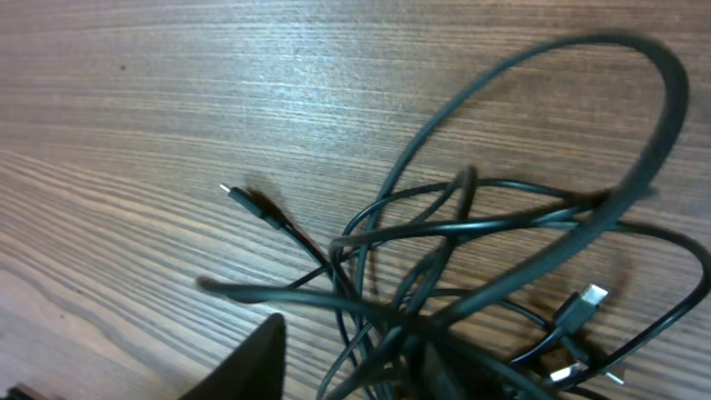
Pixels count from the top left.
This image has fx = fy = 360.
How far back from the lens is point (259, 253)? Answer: 0.216 metres
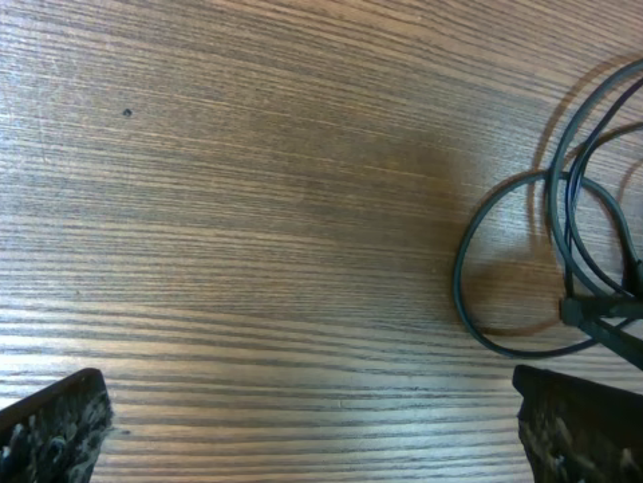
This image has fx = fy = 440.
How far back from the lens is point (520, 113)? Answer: 0.210 metres
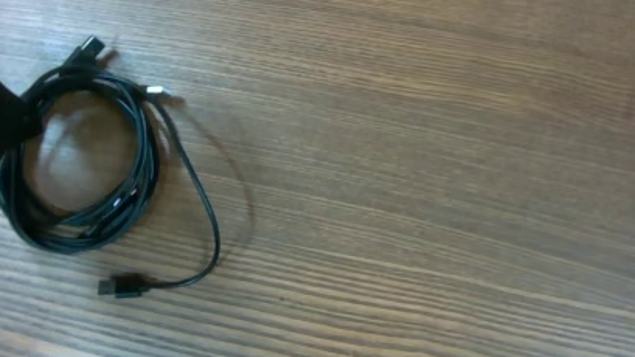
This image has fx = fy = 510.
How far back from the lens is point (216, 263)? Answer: 0.354 metres
